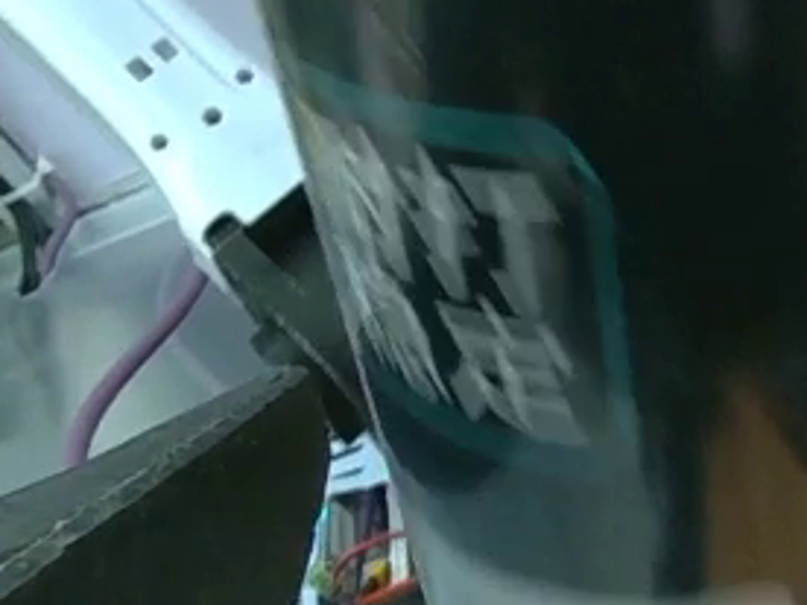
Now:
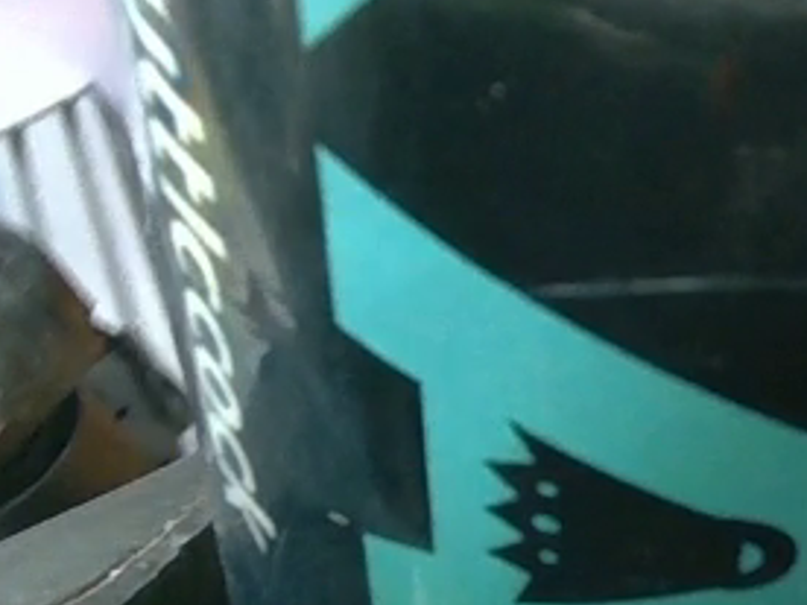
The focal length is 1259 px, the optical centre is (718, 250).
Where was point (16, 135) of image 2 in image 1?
hidden
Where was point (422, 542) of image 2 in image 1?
moved
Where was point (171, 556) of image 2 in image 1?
on the gripper
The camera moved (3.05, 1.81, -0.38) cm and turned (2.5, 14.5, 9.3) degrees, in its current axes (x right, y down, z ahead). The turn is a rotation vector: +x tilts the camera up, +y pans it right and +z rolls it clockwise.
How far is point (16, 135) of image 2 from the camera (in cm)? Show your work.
Same point in image 1: hidden, so can't triangulate
Depth by eye ≈ 66.8 cm
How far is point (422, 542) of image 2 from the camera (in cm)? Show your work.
Same point in image 1: it moved, so can't triangulate
Depth by eye ≈ 6.3 cm
